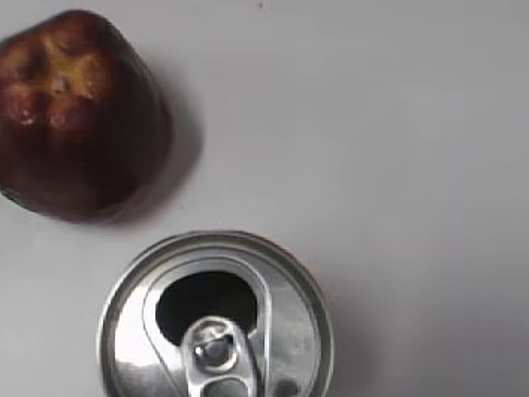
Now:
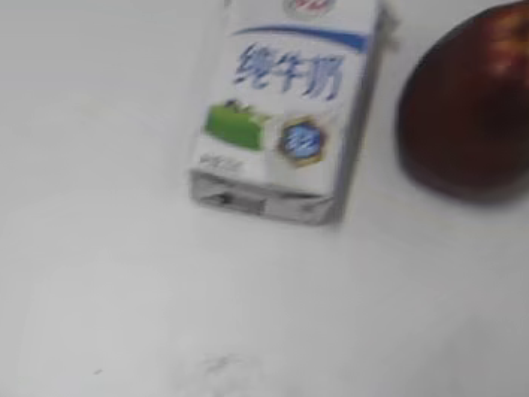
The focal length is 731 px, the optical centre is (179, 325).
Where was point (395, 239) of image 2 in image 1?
[32, 279]
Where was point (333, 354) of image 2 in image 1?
out of view
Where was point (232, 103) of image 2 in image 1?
out of view
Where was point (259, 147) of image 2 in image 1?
out of view
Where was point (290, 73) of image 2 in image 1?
out of view
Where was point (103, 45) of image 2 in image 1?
out of view
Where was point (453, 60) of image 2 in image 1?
out of view
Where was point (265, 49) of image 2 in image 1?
out of view
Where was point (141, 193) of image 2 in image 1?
out of view
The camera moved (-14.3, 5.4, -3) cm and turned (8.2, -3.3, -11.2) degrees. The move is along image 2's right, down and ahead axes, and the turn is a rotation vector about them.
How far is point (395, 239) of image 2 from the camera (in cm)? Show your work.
Same point in image 1: (32, 279)
Lens distortion: small
Corrected for the turn = (32, 279) rotated by (-8.2, 3.3, 11.2) degrees = (77, 360)
Shift in x = 77 - 395 = -318 px
Pixels from centre = 77 - 179 = -102 px
Depth = (focal length * move right - pixels from centre * move ahead) / shift = (731 * (-14.3) - (-102) * (-3)) / (-318) = (-10453.3 - 306) / (-318) = -10759.3 / (-318) = 33.8 cm
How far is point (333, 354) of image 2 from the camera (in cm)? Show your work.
Same point in image 1: out of view, so can't triangulate
Depth ≈ 33.4 cm
